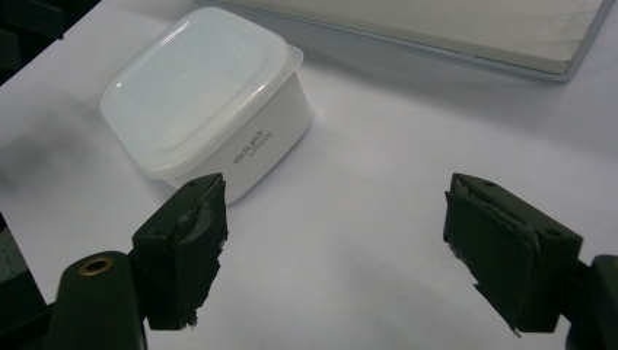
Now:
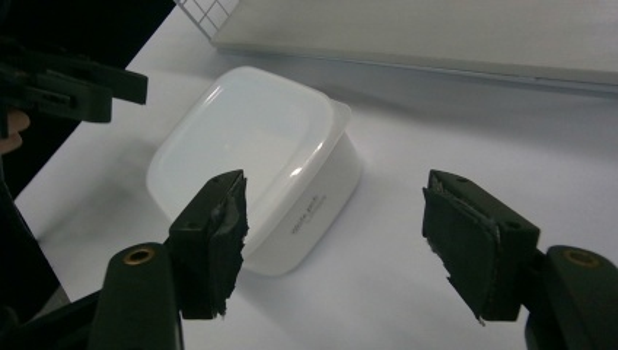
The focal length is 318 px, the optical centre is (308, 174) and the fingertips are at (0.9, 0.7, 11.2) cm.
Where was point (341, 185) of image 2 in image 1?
[289, 127]
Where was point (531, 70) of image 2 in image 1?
[474, 49]
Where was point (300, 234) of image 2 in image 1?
[243, 165]
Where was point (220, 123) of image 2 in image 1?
[181, 56]
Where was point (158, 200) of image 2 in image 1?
[109, 121]
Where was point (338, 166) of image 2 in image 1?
[287, 106]
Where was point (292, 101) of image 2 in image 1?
[250, 40]
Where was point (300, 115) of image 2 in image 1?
[255, 54]
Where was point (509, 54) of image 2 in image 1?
[455, 32]
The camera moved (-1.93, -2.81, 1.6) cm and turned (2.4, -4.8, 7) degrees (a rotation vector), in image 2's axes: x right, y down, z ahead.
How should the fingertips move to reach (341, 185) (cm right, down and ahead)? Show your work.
In image 1: (289, 127)
Lens distortion: small
With the camera's turn undone = (289, 127) rotated by (-2.4, 4.8, -7) degrees = (311, 142)
Shift in y = 142 - 185 = -43 px
Pixels from centre = 142 - 174 = -32 px
Depth = (focal length * move down - pixels from centre * move ahead) / shift = (318 * (-2.81) - (-32) * 1.6) / (-43) = (-893.58 - (-51.2)) / (-43) = -842.38 / (-43) = 19.6 cm
Right of the camera = (x - centre x) * depth / focal length = (341 - 308) * 19.6 / 318 = 2.0 cm
Down from the camera = (y - centre y) * depth / focal length = (185 - 174) * 19.6 / 318 = 0.7 cm
Offset = (right, down, depth) - fingertips = (2.0, 0.7, 19.6) - (0.9, 0.7, 11.2) = (1.1, 0.0, 8.4) cm
Between the fingers? no
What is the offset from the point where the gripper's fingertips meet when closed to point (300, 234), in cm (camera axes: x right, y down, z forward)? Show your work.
In image 1: (243, 165)
Lens distortion: small
With the camera's turn undone = (243, 165) rotated by (-2.4, 4.8, -7) degrees = (270, 185)
Shift in y = 185 - 234 = -49 px
Pixels from centre = 185 - 174 = 11 px
Depth = (focal length * move down - pixels from centre * move ahead) / shift = (318 * (-2.81) - 11 * 1.6) / (-49) = (-893.58 - 17.6) / (-49) = -911.18 / (-49) = 18.6 cm
Right of the camera = (x - centre x) * depth / focal length = (300 - 308) * 18.6 / 318 = -0.5 cm
Down from the camera = (y - centre y) * depth / focal length = (234 - 174) * 18.6 / 318 = 3.5 cm
Offset = (right, down, depth) - fingertips = (-0.5, 3.5, 18.6) - (0.9, 0.7, 11.2) = (-1.4, 2.8, 7.4) cm
Between the fingers? no
